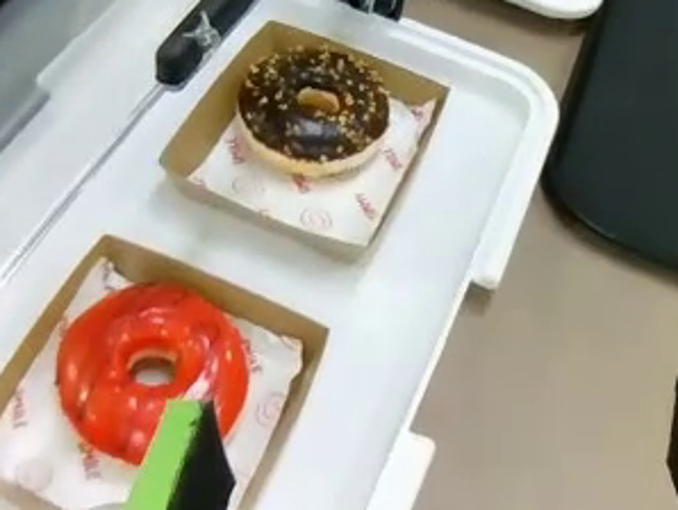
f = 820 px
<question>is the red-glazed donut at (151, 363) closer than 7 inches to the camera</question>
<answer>no</answer>
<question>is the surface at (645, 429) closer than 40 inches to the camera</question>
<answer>yes</answer>
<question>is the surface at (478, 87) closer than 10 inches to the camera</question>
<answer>no</answer>
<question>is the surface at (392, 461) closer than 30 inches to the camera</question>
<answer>yes</answer>
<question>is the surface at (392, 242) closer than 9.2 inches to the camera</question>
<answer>no</answer>
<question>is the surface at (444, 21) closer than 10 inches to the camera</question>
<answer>no</answer>
